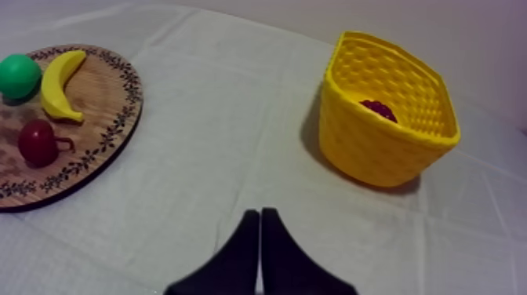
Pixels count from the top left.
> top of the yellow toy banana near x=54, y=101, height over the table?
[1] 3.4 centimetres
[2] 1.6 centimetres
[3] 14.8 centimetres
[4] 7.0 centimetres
[1]
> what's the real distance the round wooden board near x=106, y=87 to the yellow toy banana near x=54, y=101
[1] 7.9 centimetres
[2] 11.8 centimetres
[1]
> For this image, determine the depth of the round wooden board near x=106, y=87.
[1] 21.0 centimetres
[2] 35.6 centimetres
[2]
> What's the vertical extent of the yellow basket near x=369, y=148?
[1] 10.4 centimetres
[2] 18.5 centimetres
[1]
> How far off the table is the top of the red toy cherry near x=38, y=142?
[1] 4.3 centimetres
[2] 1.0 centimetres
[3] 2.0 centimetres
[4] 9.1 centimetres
[1]
